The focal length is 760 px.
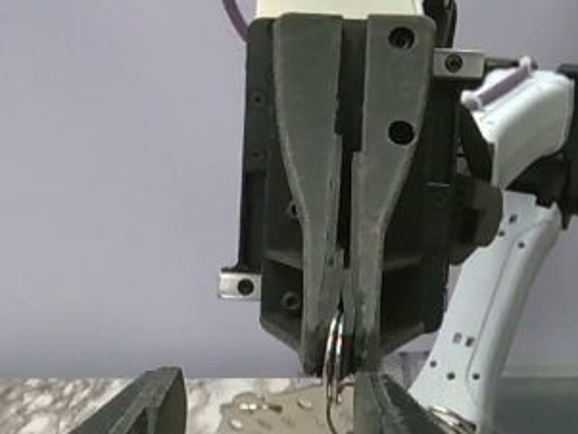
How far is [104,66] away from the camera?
764 mm

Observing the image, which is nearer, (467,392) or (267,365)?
(467,392)

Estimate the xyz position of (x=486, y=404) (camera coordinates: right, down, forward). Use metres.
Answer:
(0.145, 0.137, 0.540)

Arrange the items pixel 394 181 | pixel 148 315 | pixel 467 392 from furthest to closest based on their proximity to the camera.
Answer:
pixel 148 315
pixel 467 392
pixel 394 181

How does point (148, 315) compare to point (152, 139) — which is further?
point (148, 315)

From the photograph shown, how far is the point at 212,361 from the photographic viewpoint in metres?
0.890

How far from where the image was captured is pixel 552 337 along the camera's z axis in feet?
2.780

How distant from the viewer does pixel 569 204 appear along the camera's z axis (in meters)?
0.587

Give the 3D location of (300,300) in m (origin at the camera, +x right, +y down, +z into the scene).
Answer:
(0.004, 0.027, 0.244)

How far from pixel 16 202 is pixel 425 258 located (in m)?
0.676

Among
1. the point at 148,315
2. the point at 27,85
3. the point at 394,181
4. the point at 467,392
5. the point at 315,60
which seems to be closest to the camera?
the point at 394,181

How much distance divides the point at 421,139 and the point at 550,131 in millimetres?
328

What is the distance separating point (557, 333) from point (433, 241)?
26.15 inches

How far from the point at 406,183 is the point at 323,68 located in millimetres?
44

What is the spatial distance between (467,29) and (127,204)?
39.0 centimetres

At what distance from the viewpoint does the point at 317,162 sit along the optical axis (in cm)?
21.8

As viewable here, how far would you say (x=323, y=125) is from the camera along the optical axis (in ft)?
0.744

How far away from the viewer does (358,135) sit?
0.230 metres

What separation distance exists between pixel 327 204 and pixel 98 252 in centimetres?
67.7

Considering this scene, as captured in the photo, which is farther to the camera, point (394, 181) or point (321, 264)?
point (394, 181)

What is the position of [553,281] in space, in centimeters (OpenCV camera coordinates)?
(29.2, 7.1, 82.1)

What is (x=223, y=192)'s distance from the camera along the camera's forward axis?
809mm

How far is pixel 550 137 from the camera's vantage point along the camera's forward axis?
1.776ft
